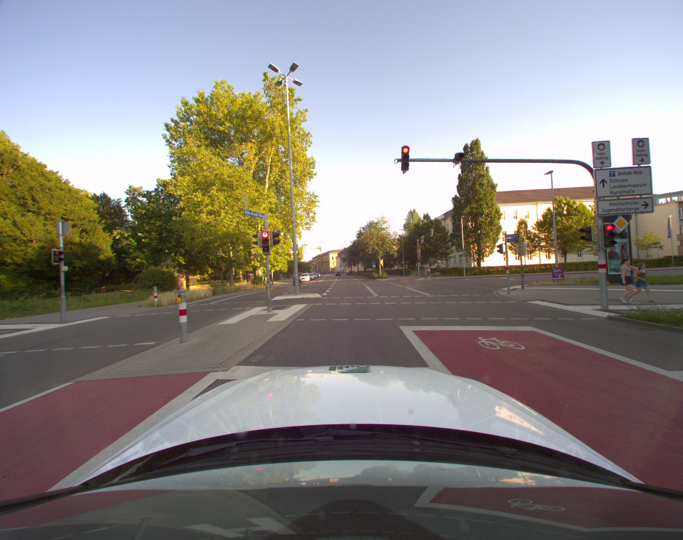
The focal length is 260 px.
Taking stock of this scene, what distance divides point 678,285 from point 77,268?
4765 cm

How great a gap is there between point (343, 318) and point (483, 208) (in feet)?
124

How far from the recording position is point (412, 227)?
175ft

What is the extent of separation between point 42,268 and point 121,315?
21637 mm

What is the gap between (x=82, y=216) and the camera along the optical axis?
27.8 m

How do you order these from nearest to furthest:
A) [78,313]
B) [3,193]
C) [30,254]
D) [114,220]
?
[78,313]
[30,254]
[3,193]
[114,220]

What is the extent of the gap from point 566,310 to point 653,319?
8.15 feet

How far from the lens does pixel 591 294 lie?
40.9ft

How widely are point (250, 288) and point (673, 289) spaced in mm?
32446

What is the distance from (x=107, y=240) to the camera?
99.7 feet

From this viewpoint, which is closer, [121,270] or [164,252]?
[164,252]

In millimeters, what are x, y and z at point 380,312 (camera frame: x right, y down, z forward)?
(1239, 1573, 9256)

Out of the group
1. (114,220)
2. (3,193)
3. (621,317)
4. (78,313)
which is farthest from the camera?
(114,220)

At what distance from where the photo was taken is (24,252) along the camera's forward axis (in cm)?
2748

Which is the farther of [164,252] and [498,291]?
[164,252]

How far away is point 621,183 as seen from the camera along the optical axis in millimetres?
8815

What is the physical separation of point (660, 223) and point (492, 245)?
36.8 meters

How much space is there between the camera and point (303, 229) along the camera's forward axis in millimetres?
40276

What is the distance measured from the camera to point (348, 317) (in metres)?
8.47

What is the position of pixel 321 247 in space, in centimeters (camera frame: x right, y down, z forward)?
(-411, -336, 4191)

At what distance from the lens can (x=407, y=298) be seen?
553 inches

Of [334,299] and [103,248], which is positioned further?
[103,248]

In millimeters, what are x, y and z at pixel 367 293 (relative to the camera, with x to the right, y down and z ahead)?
(1437, 1675, 17440)
